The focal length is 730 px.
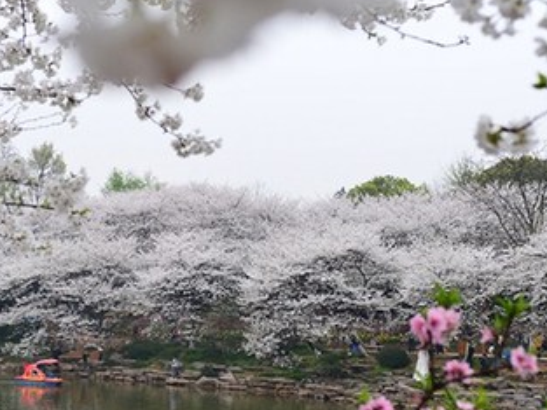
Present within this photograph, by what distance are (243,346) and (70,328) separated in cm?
674

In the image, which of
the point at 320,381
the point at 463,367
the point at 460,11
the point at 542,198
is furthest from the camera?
the point at 542,198

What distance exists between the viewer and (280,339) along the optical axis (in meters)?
20.4

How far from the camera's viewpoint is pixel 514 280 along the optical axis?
60.7 ft

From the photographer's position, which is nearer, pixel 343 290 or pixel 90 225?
pixel 343 290

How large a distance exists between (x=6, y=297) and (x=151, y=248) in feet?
18.6

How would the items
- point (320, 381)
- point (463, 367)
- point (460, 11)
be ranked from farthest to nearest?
point (320, 381), point (463, 367), point (460, 11)

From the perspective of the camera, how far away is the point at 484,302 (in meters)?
19.2

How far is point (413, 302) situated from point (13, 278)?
1377cm

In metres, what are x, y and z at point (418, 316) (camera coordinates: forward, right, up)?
(2.02, 0.39, -0.31)

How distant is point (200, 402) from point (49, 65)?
540 inches

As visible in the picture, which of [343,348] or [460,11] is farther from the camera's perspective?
[343,348]

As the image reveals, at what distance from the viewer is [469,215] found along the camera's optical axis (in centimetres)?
2578

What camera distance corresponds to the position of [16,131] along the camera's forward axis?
384 centimetres

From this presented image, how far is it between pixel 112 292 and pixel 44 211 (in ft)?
70.3

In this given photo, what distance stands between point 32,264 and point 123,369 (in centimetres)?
619

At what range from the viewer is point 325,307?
20341mm

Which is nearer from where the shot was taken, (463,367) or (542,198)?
(463,367)

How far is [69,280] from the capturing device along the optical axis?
80.5 ft

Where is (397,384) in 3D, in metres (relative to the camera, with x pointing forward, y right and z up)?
(17.17, 2.85, -4.20)

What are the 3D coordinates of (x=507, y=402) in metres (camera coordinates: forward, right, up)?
(15.53, 4.82, -4.11)

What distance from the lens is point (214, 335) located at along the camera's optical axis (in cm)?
2336

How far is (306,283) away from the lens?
66.8 feet
